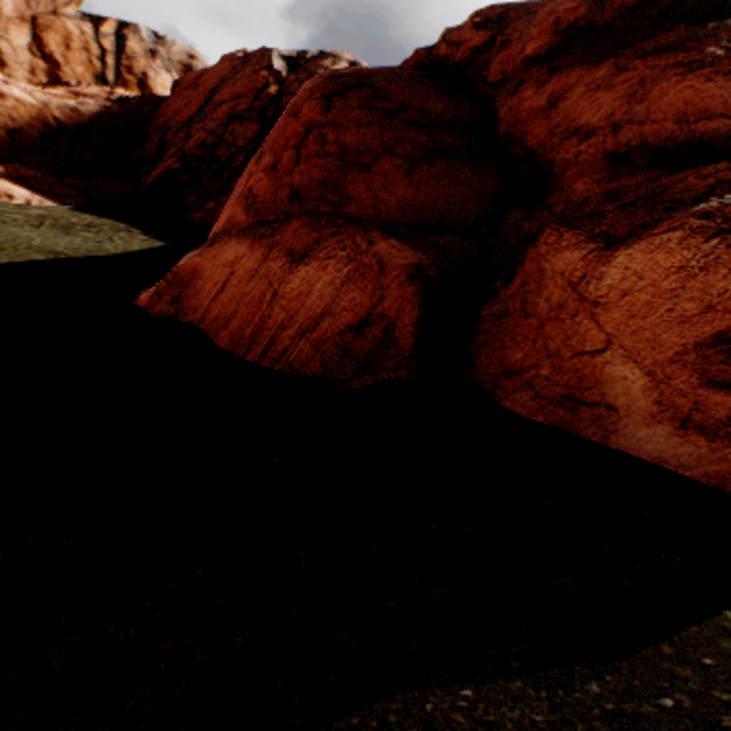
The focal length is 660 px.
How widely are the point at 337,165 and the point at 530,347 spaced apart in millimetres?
5315

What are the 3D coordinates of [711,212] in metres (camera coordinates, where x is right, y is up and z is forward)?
(3.38, 1.57, 7.07)

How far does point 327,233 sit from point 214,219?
17424 mm

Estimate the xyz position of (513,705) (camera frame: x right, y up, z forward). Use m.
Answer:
(0.84, -1.99, 4.28)

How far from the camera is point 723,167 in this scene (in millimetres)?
8205

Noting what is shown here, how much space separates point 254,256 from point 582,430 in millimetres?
6285

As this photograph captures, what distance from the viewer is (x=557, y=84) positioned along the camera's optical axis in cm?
1041

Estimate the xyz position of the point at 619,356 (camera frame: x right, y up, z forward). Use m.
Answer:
(2.60, 0.15, 7.41)

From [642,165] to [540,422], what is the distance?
3.95 meters

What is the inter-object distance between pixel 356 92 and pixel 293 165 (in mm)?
1735

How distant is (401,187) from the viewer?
11.7m

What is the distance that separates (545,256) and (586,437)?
7.31 feet

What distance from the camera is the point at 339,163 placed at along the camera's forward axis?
11846 mm

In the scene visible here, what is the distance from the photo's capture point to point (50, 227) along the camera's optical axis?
20.8 m

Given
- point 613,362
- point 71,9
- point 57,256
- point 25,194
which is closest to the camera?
point 613,362

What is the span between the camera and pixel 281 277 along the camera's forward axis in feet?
36.0

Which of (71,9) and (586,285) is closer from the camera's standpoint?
(586,285)

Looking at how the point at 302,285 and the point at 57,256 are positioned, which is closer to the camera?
the point at 302,285

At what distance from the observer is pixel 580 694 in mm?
4296

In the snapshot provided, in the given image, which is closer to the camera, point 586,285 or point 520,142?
point 586,285

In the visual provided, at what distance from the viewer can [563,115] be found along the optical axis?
10305 mm

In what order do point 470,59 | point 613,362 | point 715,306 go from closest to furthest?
point 715,306
point 613,362
point 470,59

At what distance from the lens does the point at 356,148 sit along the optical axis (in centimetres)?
1178
